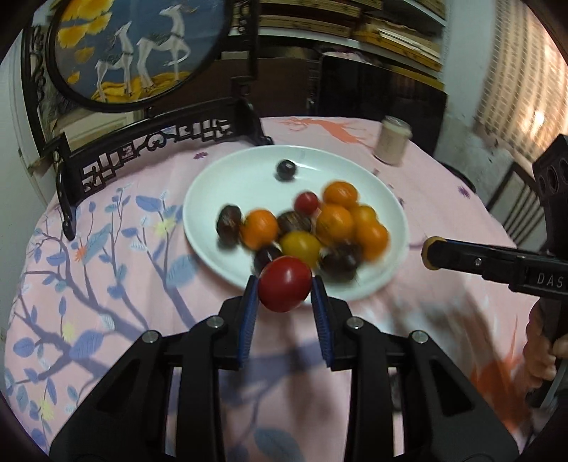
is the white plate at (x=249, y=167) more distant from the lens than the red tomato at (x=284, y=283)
Yes
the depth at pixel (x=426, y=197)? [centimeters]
Somewhere near 32.6 centimeters.
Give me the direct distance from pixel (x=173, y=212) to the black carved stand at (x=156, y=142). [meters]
~0.152 meters
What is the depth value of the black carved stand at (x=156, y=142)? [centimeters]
Depth: 30.3 centimeters.
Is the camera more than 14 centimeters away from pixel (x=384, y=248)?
Yes
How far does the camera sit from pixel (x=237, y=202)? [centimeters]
The depth is 26.4 centimeters.
